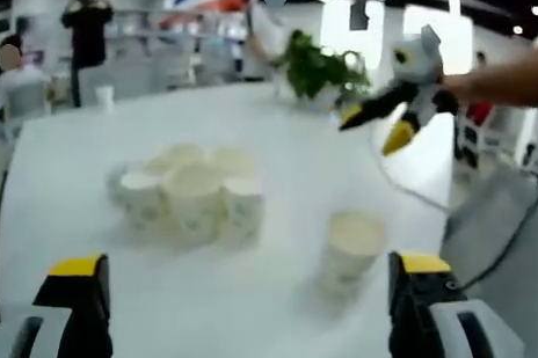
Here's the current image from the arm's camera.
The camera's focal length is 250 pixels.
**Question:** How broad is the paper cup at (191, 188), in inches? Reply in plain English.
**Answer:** Around 2.5 in across.

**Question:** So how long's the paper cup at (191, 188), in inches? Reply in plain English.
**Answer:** It measures roughly 4.0 in.

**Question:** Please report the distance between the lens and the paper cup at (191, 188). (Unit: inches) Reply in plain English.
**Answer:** Roughly 11.1 in from the viewpoint.

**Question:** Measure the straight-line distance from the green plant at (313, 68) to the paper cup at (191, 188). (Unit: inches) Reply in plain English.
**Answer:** ~29.3 in

